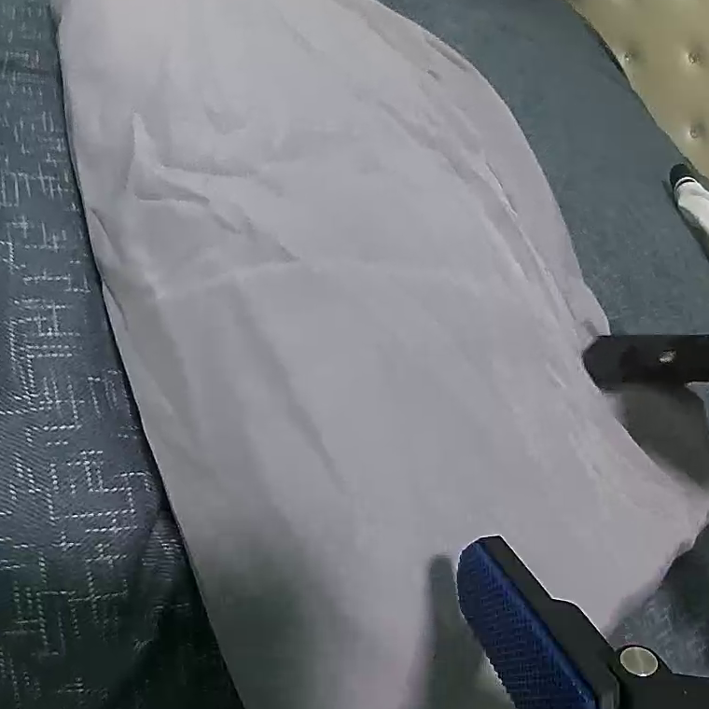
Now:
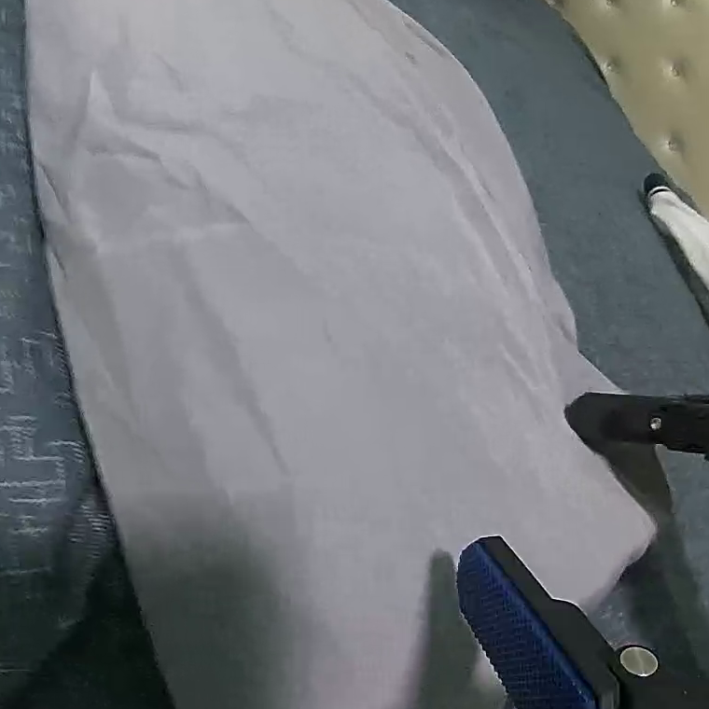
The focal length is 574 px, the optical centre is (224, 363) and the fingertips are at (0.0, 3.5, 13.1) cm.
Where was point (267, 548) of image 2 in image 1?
[317, 558]
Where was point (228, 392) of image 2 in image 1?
[283, 418]
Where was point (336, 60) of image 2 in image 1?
[364, 87]
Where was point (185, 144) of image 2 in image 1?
[230, 185]
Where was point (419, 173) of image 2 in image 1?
[448, 192]
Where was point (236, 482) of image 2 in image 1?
[293, 501]
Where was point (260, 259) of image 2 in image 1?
[309, 291]
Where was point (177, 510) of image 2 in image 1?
[239, 532]
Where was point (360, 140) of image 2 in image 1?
[391, 164]
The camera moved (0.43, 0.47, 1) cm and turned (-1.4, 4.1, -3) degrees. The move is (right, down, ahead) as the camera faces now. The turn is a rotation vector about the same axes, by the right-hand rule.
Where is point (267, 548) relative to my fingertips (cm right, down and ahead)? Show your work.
Same point in image 1: (317, 558)
Lens distortion: too large to triangulate
Depth by eye ≈ 12.7 cm
Right of the camera = (x − centre x) × depth ÷ focal length = (267 − 224) × 12.7 ÷ 574 = 1.0 cm
Down from the camera = (y − centre y) × depth ÷ focal length = (548 − 363) × 12.7 ÷ 574 = 4.1 cm
Offset = (right, down, depth) − fingertips = (1.0, 4.1, 12.7) − (0.0, 3.5, 13.1) = (1.0, 0.6, -0.4) cm
Between the fingers? yes
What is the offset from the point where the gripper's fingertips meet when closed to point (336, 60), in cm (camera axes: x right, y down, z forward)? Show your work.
Same point in image 1: (364, 87)
Lens distortion: too large to triangulate
Depth by eye ≈ 19.7 cm
Right of the camera ≈ 4.3 cm
Down from the camera ≈ -11.7 cm
Offset = (right, down, depth) − fingertips = (4.3, -11.7, 19.7) − (0.0, 3.5, 13.1) = (4.3, -15.2, 6.6) cm
Between the fingers? no
